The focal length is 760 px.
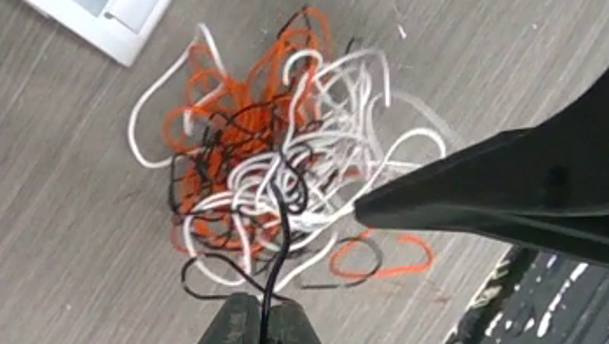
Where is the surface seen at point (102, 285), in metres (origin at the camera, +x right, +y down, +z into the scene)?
(-0.106, 0.059, 0.387)

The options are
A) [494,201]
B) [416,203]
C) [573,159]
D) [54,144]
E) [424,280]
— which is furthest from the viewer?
[424,280]

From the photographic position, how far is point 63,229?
383 millimetres

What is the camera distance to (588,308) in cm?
41.8

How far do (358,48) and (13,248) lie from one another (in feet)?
0.679

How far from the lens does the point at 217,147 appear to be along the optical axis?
38.9 centimetres

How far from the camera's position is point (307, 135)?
0.381m

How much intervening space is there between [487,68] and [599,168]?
29.5cm

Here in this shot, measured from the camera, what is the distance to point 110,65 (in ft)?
1.260

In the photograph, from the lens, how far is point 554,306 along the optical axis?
416mm

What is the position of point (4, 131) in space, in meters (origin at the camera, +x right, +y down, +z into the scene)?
(-0.153, -0.020, 0.378)

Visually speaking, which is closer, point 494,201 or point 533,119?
point 494,201

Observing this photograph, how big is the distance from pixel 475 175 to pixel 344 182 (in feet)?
0.774

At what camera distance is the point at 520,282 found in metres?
0.413

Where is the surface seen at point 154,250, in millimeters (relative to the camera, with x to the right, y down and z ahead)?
(-78, 41, 389)

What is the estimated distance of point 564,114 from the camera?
0.134 metres

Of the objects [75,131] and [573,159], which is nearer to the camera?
[573,159]

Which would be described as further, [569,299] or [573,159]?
[569,299]

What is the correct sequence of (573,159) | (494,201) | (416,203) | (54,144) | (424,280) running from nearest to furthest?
(573,159) < (494,201) < (416,203) < (54,144) < (424,280)

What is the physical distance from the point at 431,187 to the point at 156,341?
0.259 metres

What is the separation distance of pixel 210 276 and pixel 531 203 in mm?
271

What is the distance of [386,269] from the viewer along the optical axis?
0.404 metres

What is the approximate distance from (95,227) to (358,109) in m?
0.150
